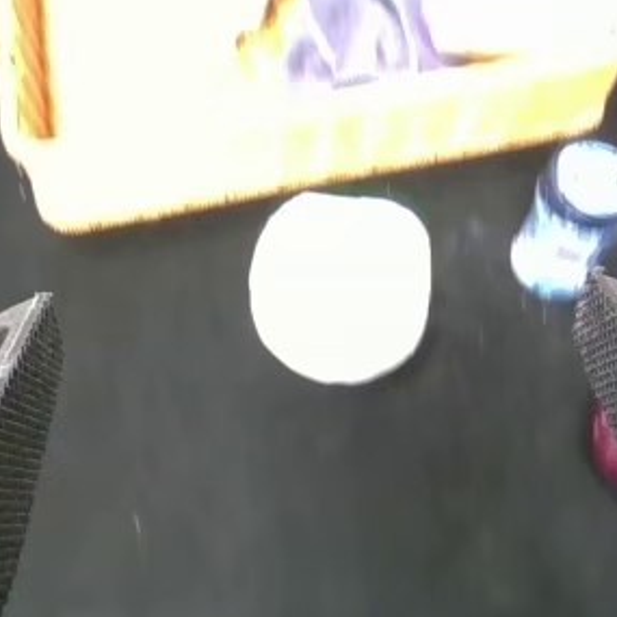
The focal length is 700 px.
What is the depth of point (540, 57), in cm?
44.1
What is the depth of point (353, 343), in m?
0.397
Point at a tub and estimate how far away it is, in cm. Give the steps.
Position in the image: (338, 286)
Edge pixels: (340, 195), (340, 384)
Span in pixels = 384 − 195 = 189 px
True span ≈ 10.9 cm
Depth = focal length × true span / span in pixels = 700 × 10.9 / 189 = 40.4 cm
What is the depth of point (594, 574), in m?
0.333
